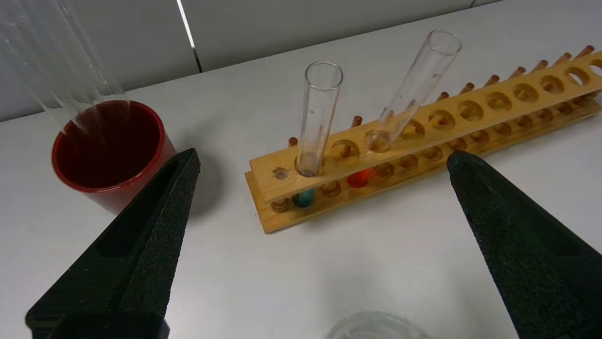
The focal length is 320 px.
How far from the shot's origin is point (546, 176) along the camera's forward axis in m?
0.348

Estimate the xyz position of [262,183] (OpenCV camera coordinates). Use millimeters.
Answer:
(-28, 10, 233)

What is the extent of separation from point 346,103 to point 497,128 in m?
0.169

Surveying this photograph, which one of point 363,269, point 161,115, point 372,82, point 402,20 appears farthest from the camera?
point 402,20

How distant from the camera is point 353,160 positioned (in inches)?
9.79

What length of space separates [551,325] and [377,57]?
1.278 ft

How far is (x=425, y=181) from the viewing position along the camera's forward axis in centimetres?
33.8

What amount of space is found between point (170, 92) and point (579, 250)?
389 millimetres

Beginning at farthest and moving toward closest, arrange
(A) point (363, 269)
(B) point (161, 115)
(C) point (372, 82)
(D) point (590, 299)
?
1. (C) point (372, 82)
2. (B) point (161, 115)
3. (A) point (363, 269)
4. (D) point (590, 299)

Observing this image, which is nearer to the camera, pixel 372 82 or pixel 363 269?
pixel 363 269

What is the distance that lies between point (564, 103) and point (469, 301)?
26.7 cm

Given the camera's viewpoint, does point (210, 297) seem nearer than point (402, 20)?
Yes

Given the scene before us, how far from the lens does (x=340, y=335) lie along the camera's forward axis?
0.267 m

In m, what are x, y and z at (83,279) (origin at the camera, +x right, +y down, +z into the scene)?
(-0.047, 0.024, 0.068)

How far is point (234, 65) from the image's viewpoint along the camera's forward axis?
401 mm

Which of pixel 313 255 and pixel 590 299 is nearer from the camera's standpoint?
pixel 590 299

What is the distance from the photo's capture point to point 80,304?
0.063 meters

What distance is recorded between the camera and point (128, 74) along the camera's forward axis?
0.368m

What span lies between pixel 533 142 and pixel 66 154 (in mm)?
460

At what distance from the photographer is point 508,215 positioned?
0.089 metres

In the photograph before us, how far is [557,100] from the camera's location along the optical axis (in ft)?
0.940

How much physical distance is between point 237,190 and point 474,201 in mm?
250

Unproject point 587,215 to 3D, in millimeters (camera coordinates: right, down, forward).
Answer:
(292, 47, 329)
